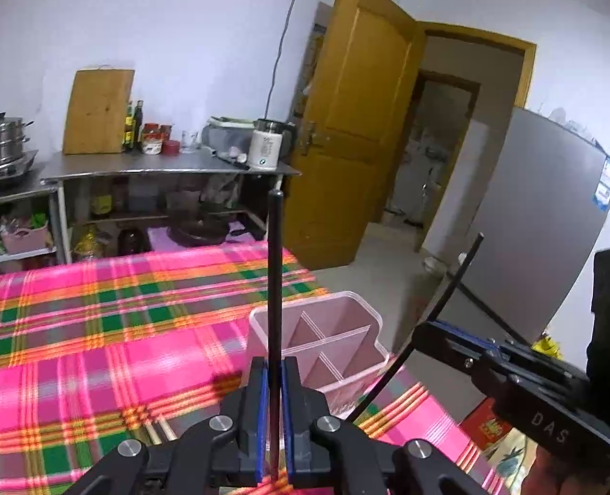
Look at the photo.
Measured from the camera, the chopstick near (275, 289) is 9.9 cm away.
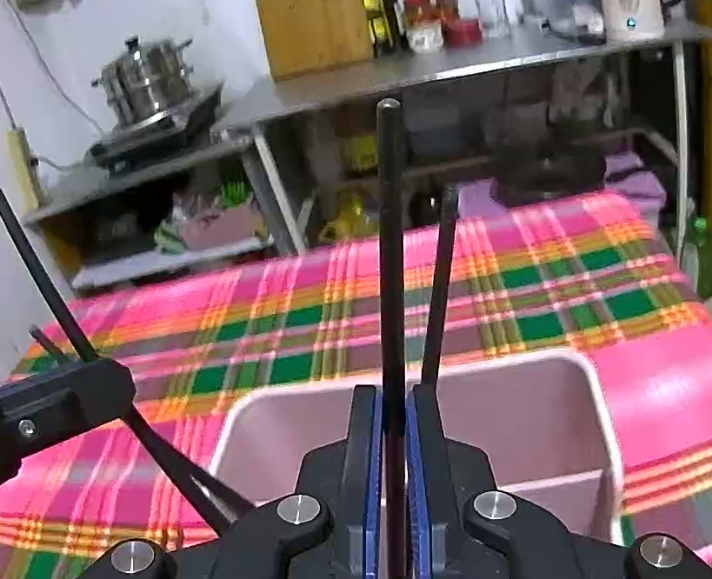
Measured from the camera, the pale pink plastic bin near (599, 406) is 17.0 cm away.
